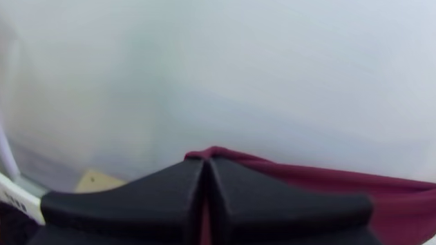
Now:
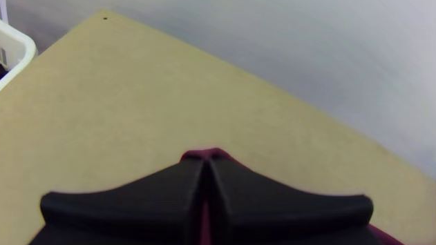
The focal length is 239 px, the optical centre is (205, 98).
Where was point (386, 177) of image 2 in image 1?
out of view
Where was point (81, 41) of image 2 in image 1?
hidden
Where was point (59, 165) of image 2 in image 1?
out of view
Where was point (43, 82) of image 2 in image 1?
hidden
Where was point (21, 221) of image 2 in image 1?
out of view
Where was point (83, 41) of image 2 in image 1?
hidden
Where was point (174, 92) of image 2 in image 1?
hidden
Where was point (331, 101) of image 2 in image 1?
hidden
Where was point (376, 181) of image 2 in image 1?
out of view
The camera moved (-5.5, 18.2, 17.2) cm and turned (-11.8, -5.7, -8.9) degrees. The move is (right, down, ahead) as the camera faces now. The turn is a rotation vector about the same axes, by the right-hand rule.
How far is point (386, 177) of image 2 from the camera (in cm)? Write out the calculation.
Same point in image 1: out of view, so can't triangulate
Depth ≈ 33.0 cm
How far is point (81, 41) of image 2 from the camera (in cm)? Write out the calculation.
Same point in image 1: hidden, so can't triangulate
Depth ≈ 30.8 cm
